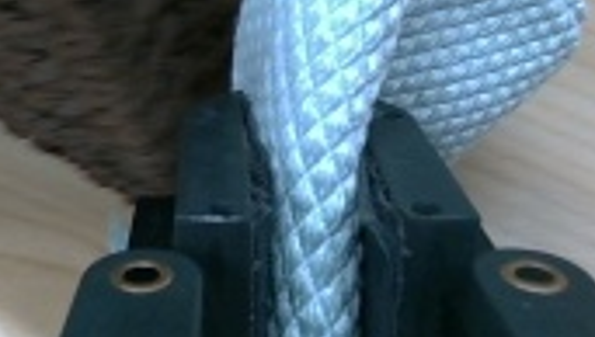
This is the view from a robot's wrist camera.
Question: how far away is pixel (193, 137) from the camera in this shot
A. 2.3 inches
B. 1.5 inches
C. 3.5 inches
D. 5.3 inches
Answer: C

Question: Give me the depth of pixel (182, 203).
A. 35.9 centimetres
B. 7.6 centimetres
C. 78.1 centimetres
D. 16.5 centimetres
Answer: B

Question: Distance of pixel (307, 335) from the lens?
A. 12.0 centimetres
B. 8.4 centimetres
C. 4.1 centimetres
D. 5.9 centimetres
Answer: B

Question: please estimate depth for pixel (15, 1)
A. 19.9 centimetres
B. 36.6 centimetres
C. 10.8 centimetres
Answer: C

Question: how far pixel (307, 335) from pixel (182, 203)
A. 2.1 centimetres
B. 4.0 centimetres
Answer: A

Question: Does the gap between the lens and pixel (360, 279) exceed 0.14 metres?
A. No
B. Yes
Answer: A

